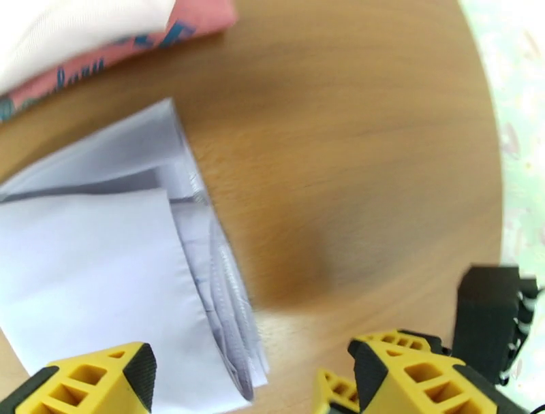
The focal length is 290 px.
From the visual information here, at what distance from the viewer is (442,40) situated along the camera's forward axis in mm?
248

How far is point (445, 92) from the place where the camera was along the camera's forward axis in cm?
25.5

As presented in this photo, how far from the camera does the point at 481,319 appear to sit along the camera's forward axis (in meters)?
0.080

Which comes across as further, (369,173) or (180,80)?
(369,173)

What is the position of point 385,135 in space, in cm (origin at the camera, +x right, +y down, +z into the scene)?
(11.5, -7.2, 23.5)

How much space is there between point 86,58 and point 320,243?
0.225 meters

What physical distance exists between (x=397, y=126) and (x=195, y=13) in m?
0.200

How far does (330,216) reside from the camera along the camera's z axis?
0.229m

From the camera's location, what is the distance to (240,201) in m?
0.206

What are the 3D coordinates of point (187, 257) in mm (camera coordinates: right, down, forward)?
(-49, 29, 190)

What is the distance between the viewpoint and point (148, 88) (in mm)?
175

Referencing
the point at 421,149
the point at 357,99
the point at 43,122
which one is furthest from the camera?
the point at 421,149

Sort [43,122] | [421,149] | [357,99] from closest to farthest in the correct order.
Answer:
[43,122] < [357,99] < [421,149]

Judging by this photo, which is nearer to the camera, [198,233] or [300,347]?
[198,233]

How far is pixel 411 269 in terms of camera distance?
268 mm

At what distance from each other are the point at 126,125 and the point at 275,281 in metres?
0.161

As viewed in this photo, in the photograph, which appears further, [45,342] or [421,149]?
[421,149]

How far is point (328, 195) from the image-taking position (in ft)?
0.739

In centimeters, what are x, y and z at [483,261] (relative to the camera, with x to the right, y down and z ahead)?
(34.2, 7.2, 32.4)

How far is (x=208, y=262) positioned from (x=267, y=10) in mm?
204

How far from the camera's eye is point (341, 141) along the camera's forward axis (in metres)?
0.222

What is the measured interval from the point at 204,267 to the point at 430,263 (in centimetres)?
24.6

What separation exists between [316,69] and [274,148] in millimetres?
78
